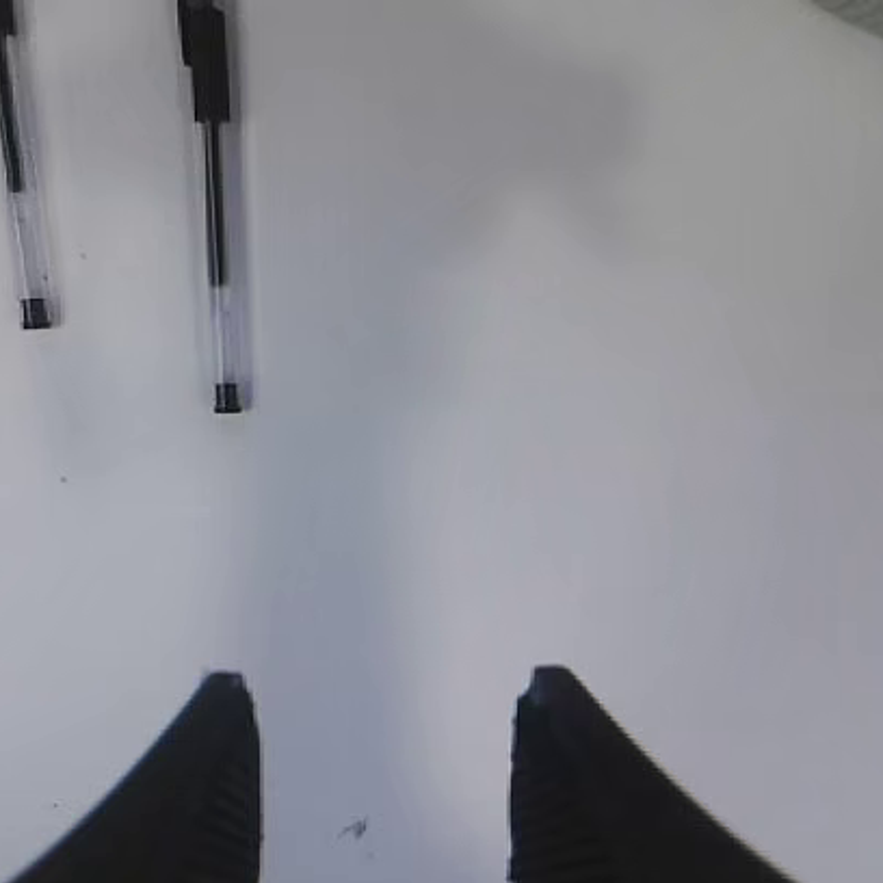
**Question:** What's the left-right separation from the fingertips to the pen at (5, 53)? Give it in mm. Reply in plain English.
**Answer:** To line the gripper up with the pen at (5, 53), it needs to move 101mm left.

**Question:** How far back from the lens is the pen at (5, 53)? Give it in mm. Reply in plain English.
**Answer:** Measured from the camera, the pen at (5, 53) is 306mm away.

